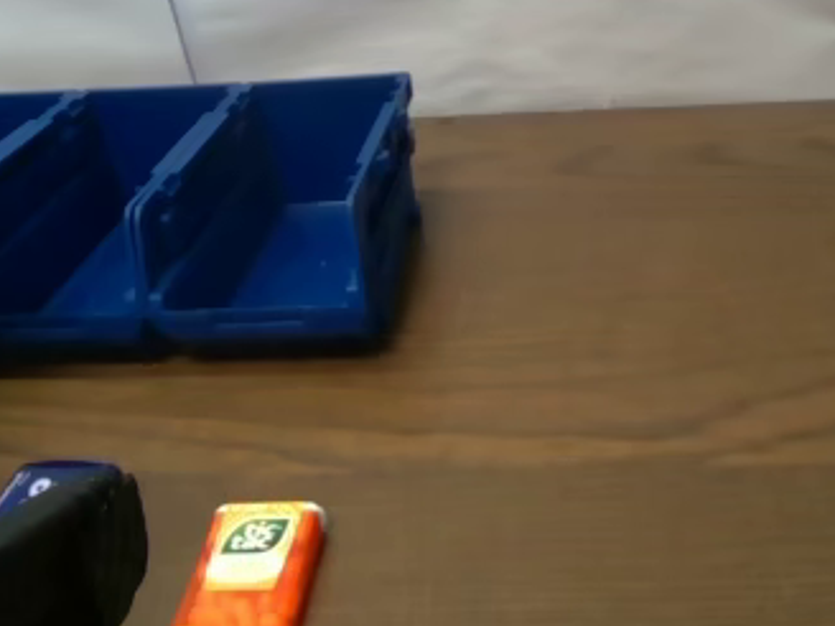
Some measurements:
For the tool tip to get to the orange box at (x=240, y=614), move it 94mm left, 153mm down and 93mm forward.
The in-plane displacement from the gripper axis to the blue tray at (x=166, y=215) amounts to 170mm left and 98mm down.
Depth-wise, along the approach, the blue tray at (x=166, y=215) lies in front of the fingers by 251mm.
